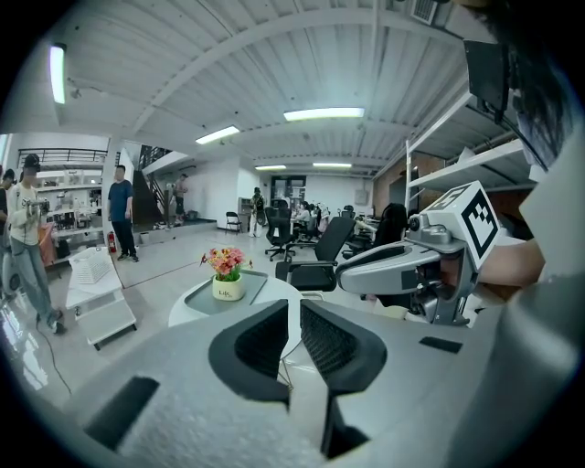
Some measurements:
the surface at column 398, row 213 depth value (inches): 51.0
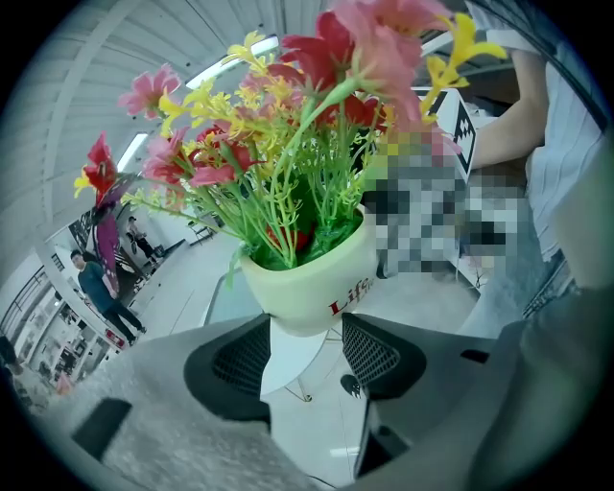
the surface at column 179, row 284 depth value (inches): 91.3
